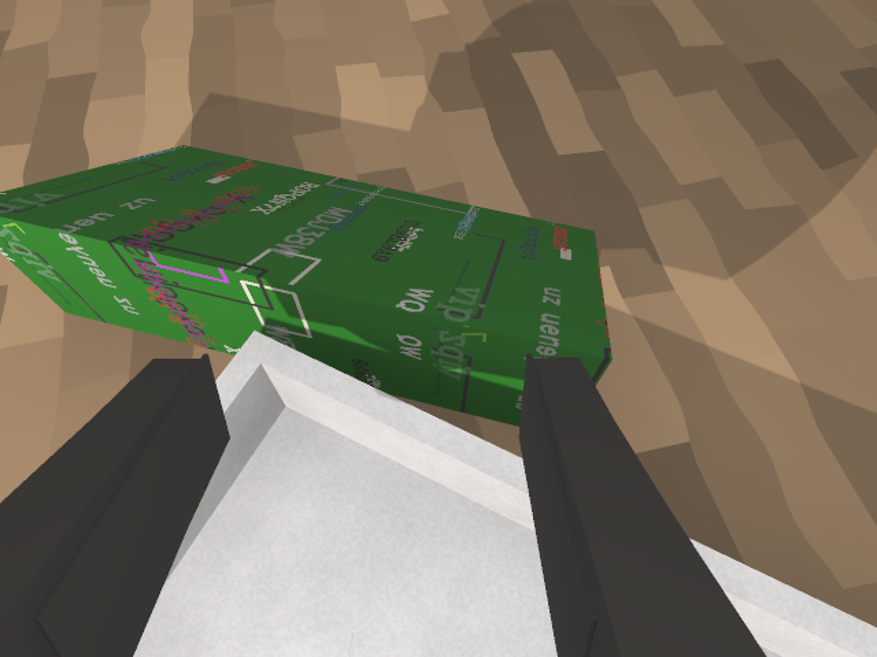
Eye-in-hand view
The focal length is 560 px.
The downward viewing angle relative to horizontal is 60°.
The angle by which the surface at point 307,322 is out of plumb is 0°.
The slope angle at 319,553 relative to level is 0°.
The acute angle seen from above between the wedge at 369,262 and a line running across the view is 15°.
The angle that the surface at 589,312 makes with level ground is 32°.
